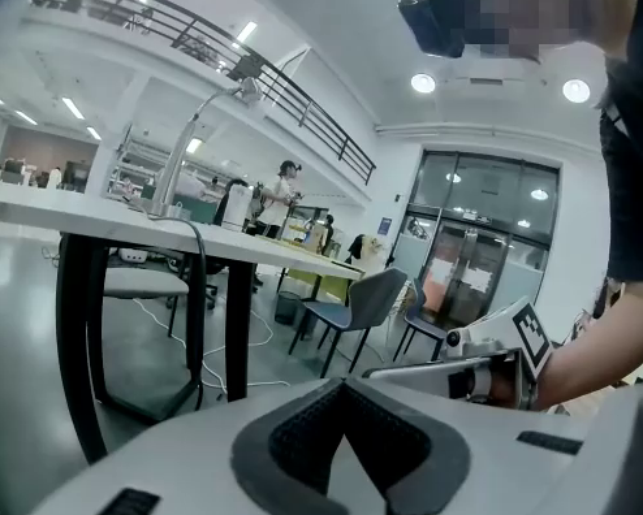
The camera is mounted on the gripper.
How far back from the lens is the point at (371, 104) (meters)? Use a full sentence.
Looking through the camera, the point at (371, 104) is about 4.433 meters away.
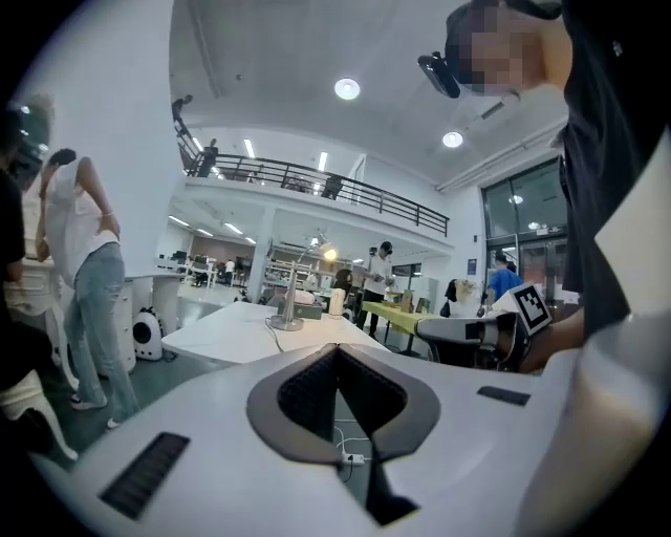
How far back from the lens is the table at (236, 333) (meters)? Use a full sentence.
Looking through the camera, the table at (236, 333) is about 0.454 meters away.
